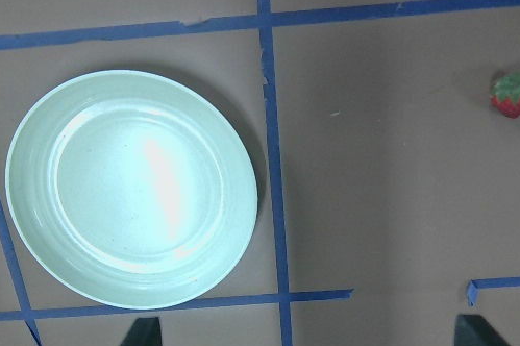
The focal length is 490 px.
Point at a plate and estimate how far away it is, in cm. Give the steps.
Location: (132, 187)
Opposite edges: (40, 99), (221, 280)
Apparent size = √((221 - 40)² + (280 - 99)²) = 256 px
Real size ≈ 19.7 cm
Depth = focal length × real size / apparent size = 490 × 19.7 / 256 = 37.7 cm
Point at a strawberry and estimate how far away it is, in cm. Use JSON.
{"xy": [512, 91], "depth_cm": 35.3}
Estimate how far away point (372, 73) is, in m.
0.37
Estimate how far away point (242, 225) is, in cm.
40.0
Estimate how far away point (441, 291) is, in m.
0.44
